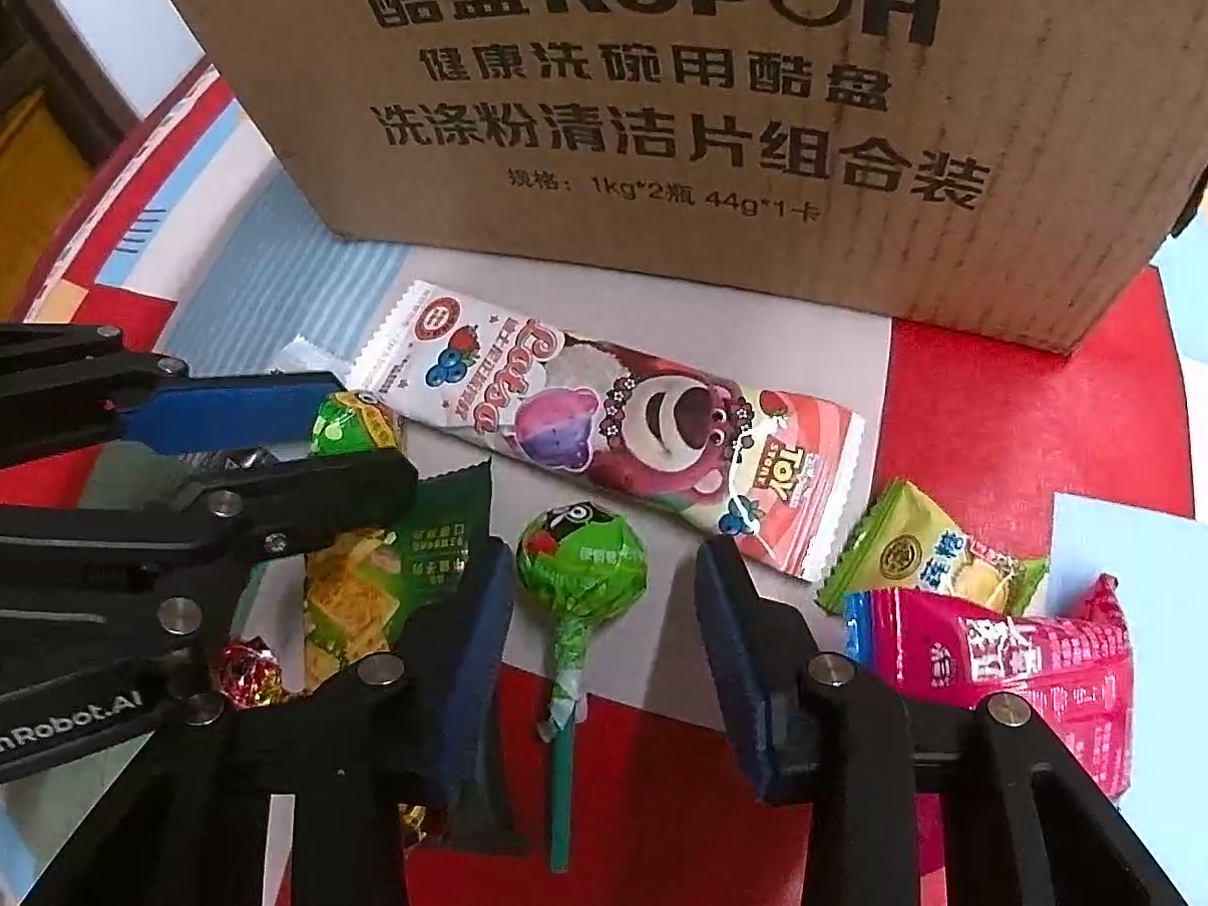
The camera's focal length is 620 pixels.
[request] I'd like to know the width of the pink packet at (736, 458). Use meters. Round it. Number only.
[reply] 0.03
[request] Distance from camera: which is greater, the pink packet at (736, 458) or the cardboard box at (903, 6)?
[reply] pink packet
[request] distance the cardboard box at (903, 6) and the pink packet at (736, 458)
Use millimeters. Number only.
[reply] 91
